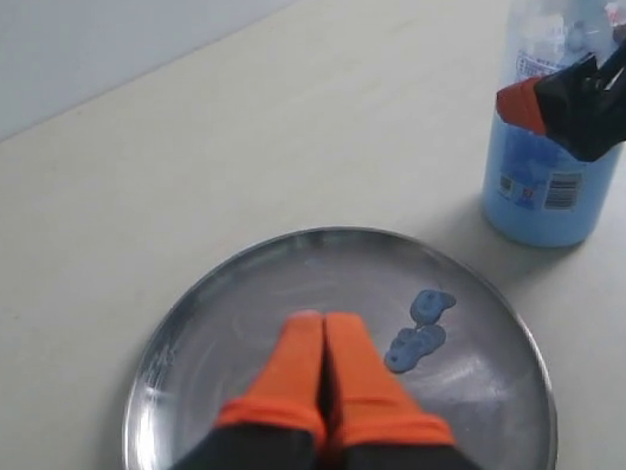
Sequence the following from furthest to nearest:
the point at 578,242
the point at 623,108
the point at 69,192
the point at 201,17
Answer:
the point at 201,17 → the point at 69,192 → the point at 578,242 → the point at 623,108

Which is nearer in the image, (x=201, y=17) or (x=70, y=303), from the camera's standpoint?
(x=70, y=303)

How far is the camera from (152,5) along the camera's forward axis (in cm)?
60.5

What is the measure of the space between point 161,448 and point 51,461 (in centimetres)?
7.2

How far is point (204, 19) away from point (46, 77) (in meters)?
0.18

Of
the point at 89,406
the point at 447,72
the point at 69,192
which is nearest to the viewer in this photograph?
the point at 89,406

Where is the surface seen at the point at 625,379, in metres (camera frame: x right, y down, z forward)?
(0.190, 0.087, 0.359)

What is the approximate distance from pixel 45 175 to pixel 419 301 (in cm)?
36.7

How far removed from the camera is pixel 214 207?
0.50 meters

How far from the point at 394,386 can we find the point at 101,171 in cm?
50.9

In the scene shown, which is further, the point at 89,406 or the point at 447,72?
the point at 447,72

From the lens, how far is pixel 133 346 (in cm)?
41.6

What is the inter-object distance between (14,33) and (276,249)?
33.3 centimetres

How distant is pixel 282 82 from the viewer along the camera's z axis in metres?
0.60

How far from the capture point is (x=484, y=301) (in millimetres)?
398

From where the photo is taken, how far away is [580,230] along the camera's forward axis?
41.8 cm

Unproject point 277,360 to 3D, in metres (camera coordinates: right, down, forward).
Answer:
(-0.006, 0.020, 0.096)

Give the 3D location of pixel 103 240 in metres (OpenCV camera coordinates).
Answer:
(-0.172, 0.005, 0.486)

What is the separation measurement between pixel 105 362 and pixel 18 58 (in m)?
0.33

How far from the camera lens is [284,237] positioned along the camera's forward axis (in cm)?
44.5

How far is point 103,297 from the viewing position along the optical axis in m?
0.45

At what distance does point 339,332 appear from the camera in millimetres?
107

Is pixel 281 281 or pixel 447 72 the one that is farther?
pixel 447 72
